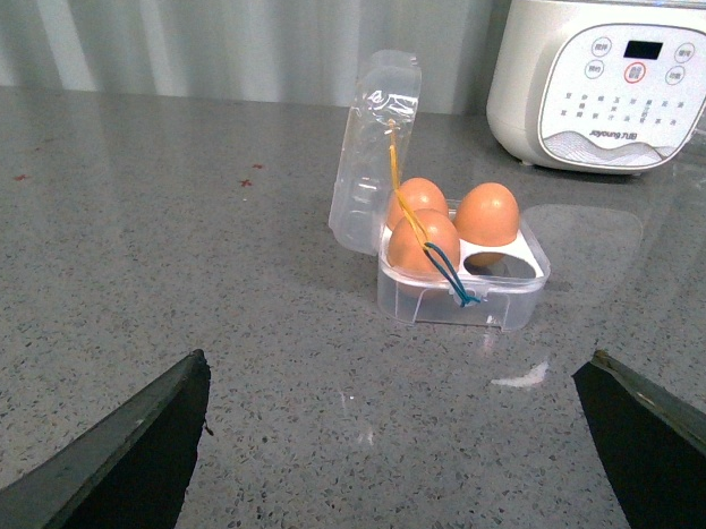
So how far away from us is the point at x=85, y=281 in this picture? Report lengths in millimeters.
287 mm

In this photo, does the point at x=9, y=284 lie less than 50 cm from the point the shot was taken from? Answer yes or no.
Yes

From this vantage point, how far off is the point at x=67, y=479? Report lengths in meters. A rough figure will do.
0.06 m

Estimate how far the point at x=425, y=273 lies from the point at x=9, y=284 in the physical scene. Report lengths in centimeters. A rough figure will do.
26 cm

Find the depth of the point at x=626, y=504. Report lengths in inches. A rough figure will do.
3 in

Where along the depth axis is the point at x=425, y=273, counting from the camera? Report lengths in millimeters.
251 mm

